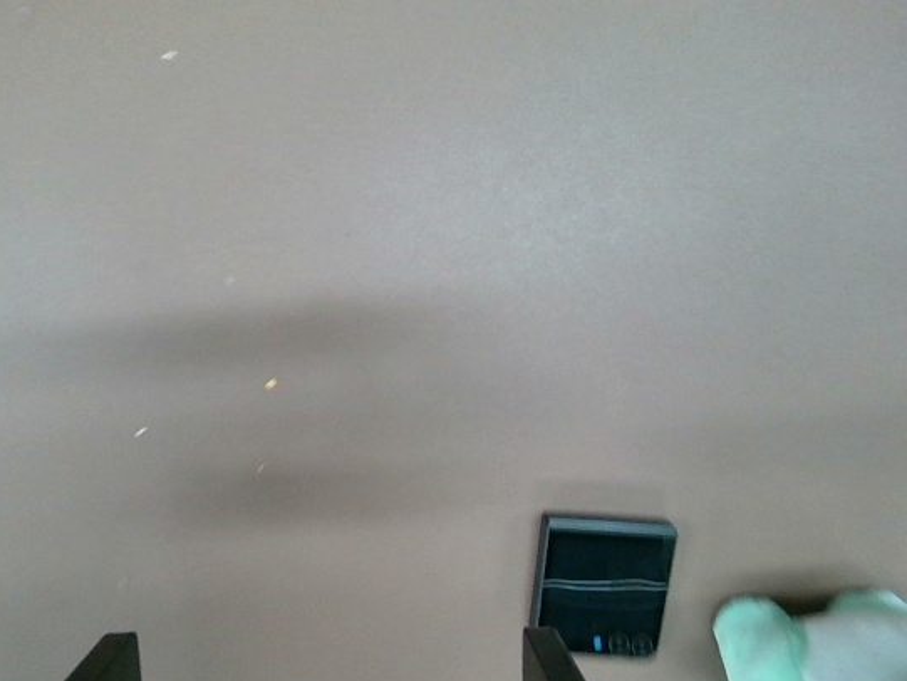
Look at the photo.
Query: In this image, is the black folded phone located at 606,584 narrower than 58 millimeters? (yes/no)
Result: No.
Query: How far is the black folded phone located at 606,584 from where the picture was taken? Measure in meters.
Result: Roughly 0.371 meters from the viewpoint.
